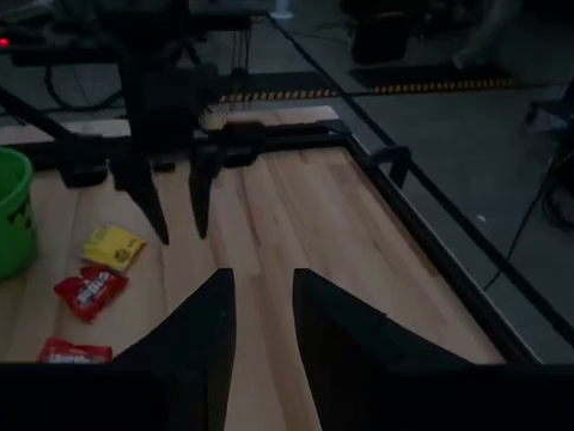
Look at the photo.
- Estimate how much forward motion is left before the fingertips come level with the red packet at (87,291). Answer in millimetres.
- 330 millimetres
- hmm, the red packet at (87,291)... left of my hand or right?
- Left
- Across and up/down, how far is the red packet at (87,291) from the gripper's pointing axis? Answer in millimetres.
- Left: 191 millimetres, down: 204 millimetres
